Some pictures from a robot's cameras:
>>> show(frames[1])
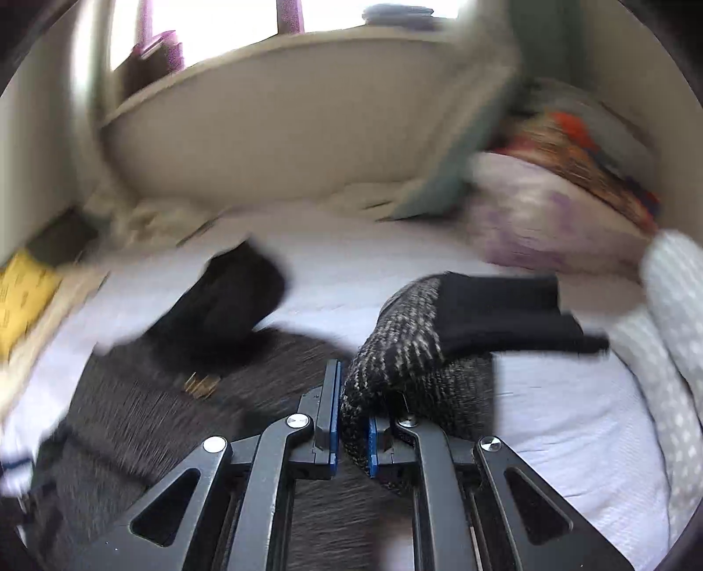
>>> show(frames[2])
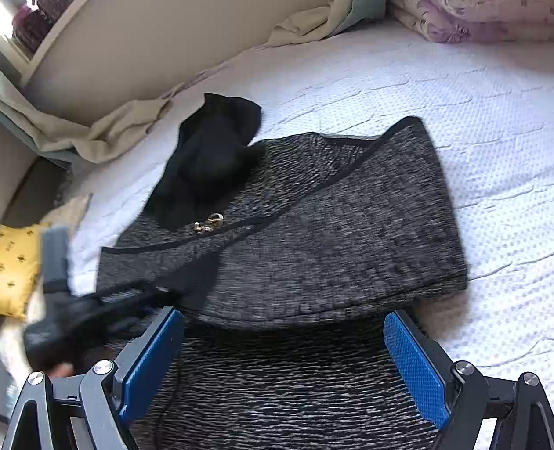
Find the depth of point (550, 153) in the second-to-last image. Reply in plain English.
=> 31 centimetres from the camera.
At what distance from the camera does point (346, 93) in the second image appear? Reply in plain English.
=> Approximately 36 centimetres.
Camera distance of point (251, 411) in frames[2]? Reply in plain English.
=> I'd say 18 centimetres.
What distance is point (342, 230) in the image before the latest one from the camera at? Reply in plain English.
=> Somewhere near 59 centimetres.
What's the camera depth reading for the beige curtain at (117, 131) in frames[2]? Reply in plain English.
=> The depth is 72 centimetres.
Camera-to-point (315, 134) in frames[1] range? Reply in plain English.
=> Maybe 63 centimetres.
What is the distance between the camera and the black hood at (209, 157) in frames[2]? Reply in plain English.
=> The black hood at (209, 157) in frames[2] sits about 37 centimetres away.
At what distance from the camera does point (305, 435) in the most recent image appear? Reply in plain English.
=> It's about 15 centimetres away.
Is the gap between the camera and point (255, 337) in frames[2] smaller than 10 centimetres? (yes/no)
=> no
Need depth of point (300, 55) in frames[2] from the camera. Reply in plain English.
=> I'd estimate 52 centimetres.
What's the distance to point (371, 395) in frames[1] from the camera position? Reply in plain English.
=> It's about 8 centimetres away.
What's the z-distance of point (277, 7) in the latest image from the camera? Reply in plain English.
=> The camera is 58 centimetres from point (277, 7) in the latest image.
